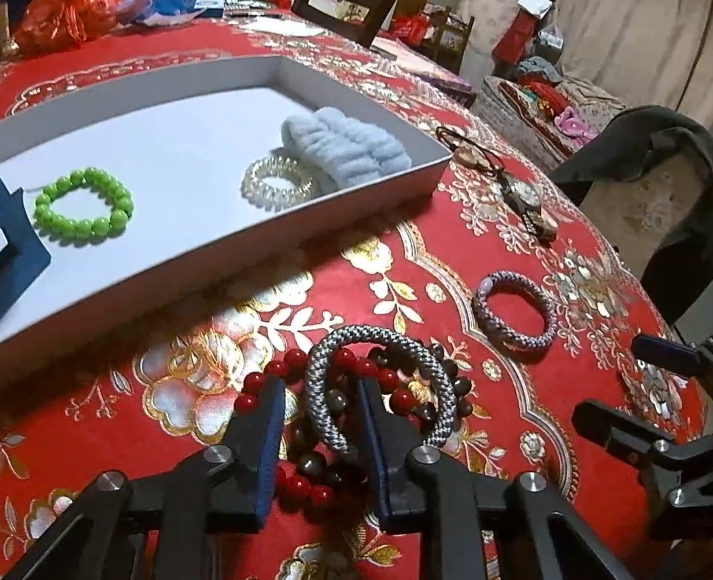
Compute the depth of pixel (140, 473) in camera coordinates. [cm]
That's 9.3 cm.
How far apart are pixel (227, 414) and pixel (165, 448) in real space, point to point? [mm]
I get 27 mm.
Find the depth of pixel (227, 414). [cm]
11.8 cm.
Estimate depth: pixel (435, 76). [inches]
It's about 72.1 in away.
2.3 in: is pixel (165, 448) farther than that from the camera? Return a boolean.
true
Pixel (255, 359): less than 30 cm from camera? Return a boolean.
true
